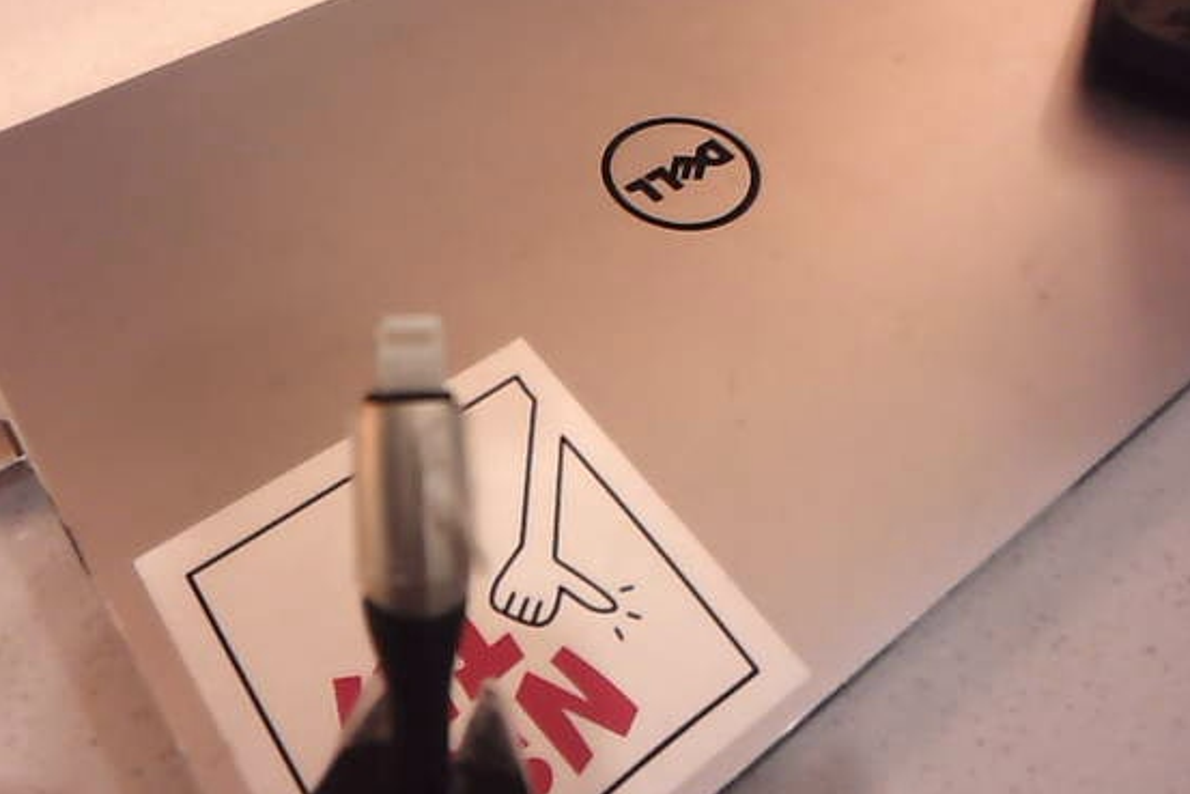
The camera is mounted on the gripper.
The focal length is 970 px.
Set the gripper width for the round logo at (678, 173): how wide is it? I'd say 4.0 centimetres.
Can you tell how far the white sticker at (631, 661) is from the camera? The white sticker at (631, 661) sits about 17.7 centimetres away.
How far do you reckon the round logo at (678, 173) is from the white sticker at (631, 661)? They're about 12.5 centimetres apart.
